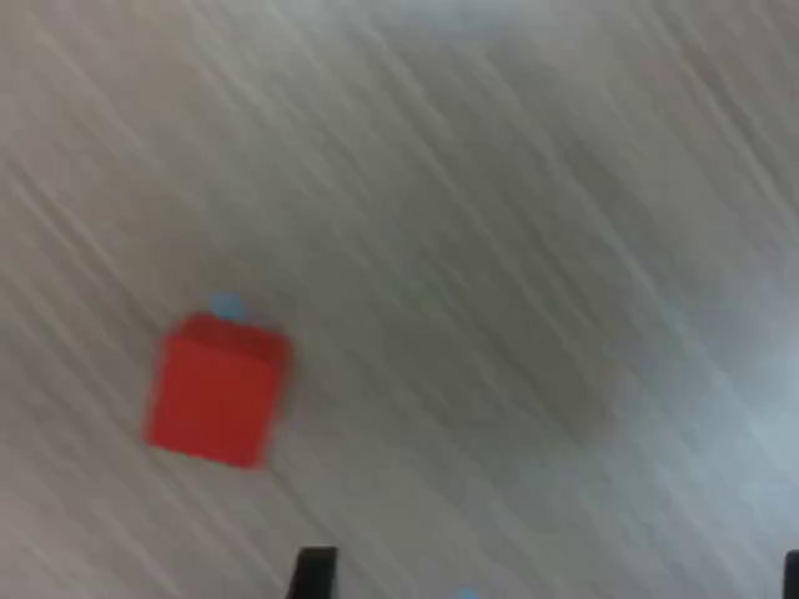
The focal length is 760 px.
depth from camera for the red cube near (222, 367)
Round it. 16 cm.
